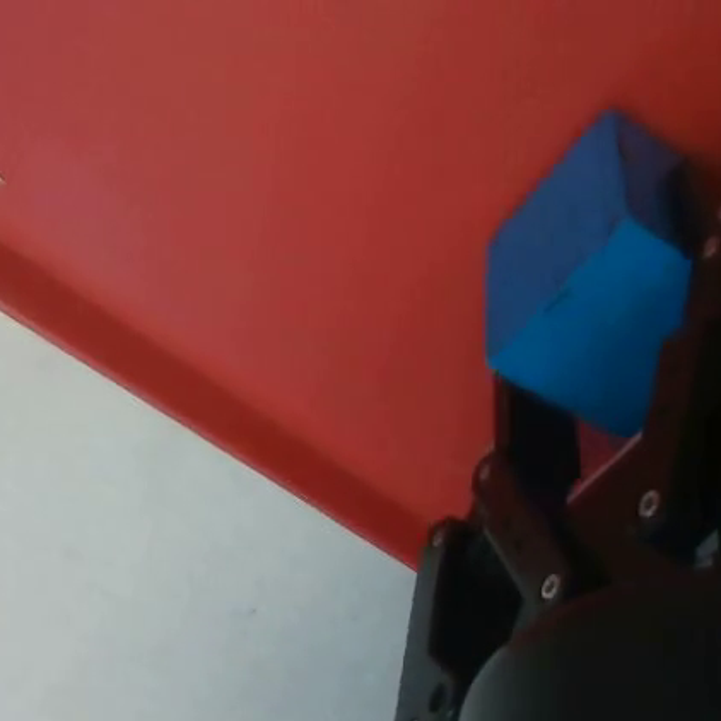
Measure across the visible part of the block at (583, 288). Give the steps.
Actual size ≈ 6.8 cm
Opposite edges: (543, 398), (643, 129)
Size in pixels = √((643 − 543)² + (398 − 129)²) = 287 px
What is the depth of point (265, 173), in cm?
26.9
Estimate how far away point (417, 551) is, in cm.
33.9
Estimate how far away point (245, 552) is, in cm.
36.3
